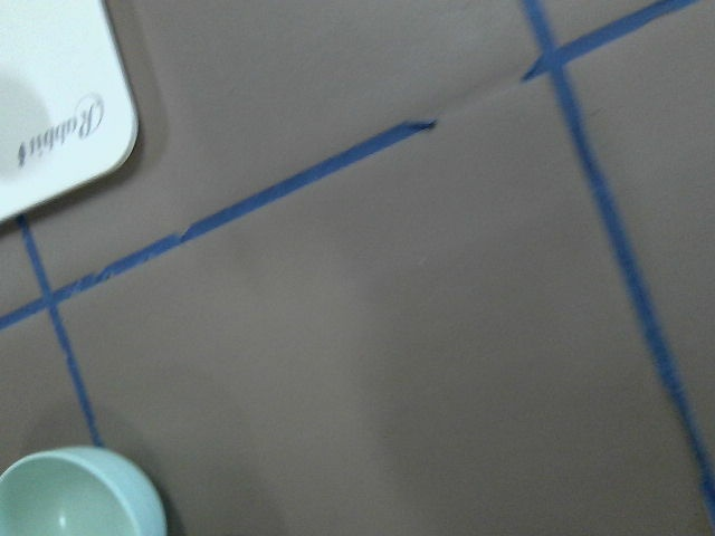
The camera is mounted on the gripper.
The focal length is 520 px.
the spot at pixel (88, 419) camera range	0.404 metres
distant one of the spot at pixel (292, 323), the spot at pixel (603, 228)	the spot at pixel (292, 323)
camera-to-spot at pixel (688, 69) distance	0.283 metres
the spot at pixel (292, 323) ↔ the spot at pixel (603, 228) distance	0.205 metres
proximity winner the spot at pixel (270, 216) vs the spot at pixel (12, 370)	the spot at pixel (270, 216)
distance from camera to the spot at pixel (116, 134)	0.376 metres
